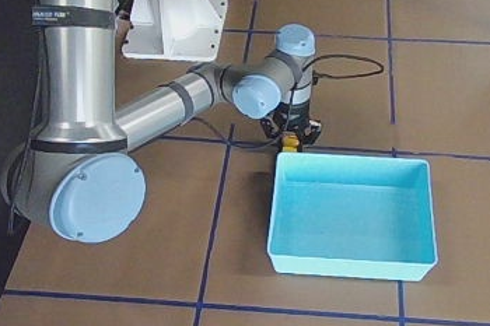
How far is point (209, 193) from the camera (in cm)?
117.2
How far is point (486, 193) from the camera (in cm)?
117.8
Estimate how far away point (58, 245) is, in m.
1.096
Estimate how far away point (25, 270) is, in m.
1.062
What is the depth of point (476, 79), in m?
1.384
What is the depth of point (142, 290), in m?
1.039
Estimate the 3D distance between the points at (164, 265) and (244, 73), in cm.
43.7
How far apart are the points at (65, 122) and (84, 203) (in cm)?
10.0
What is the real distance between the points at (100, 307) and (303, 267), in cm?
40.9
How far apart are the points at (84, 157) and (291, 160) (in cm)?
57.0
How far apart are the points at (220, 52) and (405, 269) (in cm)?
79.0
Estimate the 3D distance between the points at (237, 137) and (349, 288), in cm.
45.9
